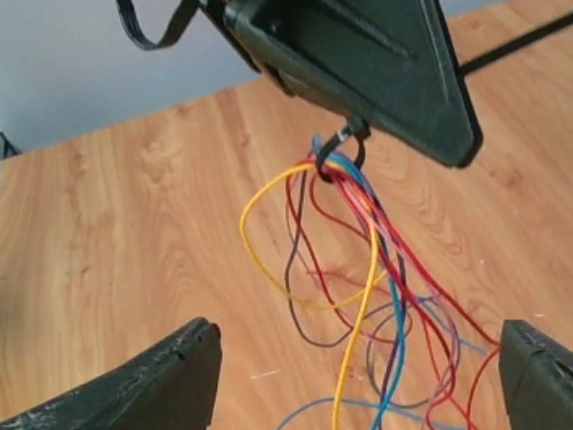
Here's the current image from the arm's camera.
What's nearer the camera in this picture, the point at (x=213, y=81) or the point at (x=322, y=338)?
The point at (x=322, y=338)

How far is the point at (x=146, y=54) beyond the point at (x=435, y=218) as seen from the camera?
22.9 centimetres

Distance between the point at (x=435, y=218) and the point at (x=516, y=231) please
6.8 centimetres

